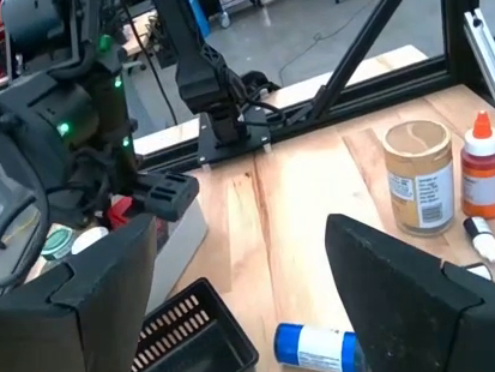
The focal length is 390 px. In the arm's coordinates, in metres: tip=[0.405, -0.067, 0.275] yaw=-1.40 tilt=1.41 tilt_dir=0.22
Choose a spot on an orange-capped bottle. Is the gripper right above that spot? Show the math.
Orange-capped bottle: pixel (483, 155)
Going straight down, the gripper lands: below the picture
Offset right in the picture ≈ 0.196 m
Offset up in the picture ≈ 0.226 m
Picture right, in the arm's axes = (cos(yaw), sin(yaw)) = (cos(-1.40), sin(-1.40)) = (0.170, -0.985)
Picture up, in the arm's axes = (-sin(yaw), cos(yaw)) = (0.985, 0.170)
Move = offset right × picture right + offset up × picture up = 0.196 × (0.170, -0.985) + 0.226 × (0.985, 0.170) = (0.256, -0.155) m
Goal = tip + move = (0.405, -0.067) + (0.256, -0.155) = (0.661, -0.222) m
Distance to move = √(0.256² + (-0.155)²) = 0.299 m
Lined up (within 0.02 m)? 0.299 ≥ 0.02, so no
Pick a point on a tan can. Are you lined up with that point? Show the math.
Tan can: pixel (418, 139)
Going straight down, the gripper lands: below the picture
Offset right in the picture ≈ 0.149 m
Offset up in the picture ≈ 0.246 m
Picture right, in the arm's axes = (cos(yaw), sin(yaw)) = (cos(-1.40), sin(-1.40)) = (0.170, -0.985)
Picture up, in the arm's axes = (-sin(yaw), cos(yaw)) = (0.985, 0.170)
Move = offset right × picture right + offset up × picture up = 0.149 × (0.170, -0.985) + 0.246 × (0.985, 0.170) = (0.268, -0.105) m
Goal = tip + move = (0.405, -0.067) + (0.268, -0.105) = (0.673, -0.172) m
Distance to move = √(0.268² + (-0.105)²) = 0.288 m
Lined up (within 0.02 m)? 0.288 ≥ 0.02, so no
